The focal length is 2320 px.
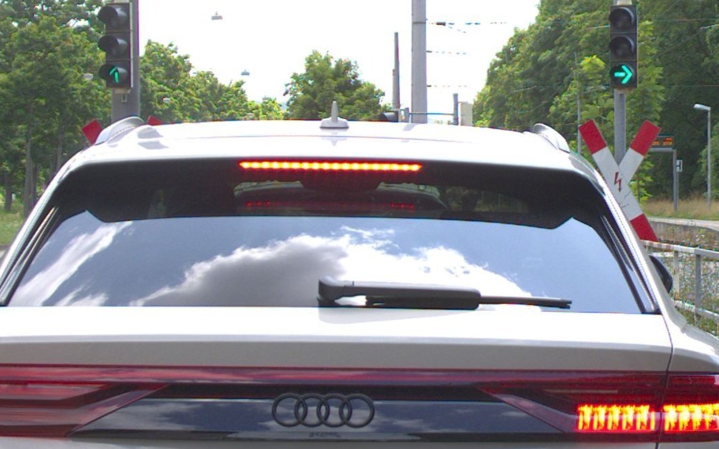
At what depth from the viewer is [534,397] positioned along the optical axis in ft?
15.0

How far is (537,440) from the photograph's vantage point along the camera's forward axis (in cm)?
448

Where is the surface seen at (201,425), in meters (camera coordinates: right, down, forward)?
(-0.31, 0.40, 4.61)

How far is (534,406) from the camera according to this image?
4.61 meters

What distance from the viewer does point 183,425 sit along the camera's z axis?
15.1ft

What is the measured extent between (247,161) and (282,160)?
0.25ft

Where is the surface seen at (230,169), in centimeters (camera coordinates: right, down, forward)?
(-28, -12, 502)

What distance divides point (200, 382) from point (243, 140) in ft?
3.33

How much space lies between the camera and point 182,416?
4525mm

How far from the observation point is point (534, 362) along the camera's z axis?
4.58m

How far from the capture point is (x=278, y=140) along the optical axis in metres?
5.36

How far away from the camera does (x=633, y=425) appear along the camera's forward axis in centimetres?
471

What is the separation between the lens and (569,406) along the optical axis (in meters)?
4.61

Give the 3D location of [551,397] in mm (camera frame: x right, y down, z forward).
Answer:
(382, 342, 4583)
